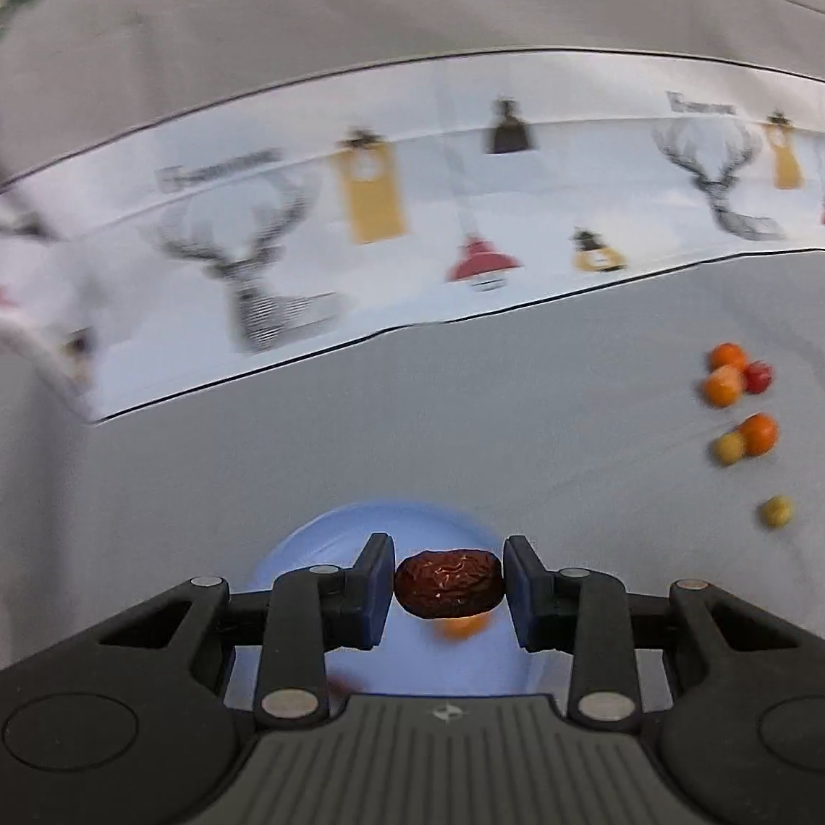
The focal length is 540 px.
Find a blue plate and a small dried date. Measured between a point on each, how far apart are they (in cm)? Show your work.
Blue plate: pixel (413, 661), depth ≈ 32.3 cm
Small dried date: pixel (461, 582), depth ≈ 13.6 cm
Gap across the image ≈ 11.9 cm
Depth gap = 32.3 - 13.6 = 18.7 cm
Straight-line distance = √(gap across the image² + depth gap²) = √(11.9² + 18.7²) = 22.2 cm
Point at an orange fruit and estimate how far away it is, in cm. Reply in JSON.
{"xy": [722, 386], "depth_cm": 44.3}
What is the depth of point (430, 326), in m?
0.525
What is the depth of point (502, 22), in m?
0.472
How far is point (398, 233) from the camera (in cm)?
56.0
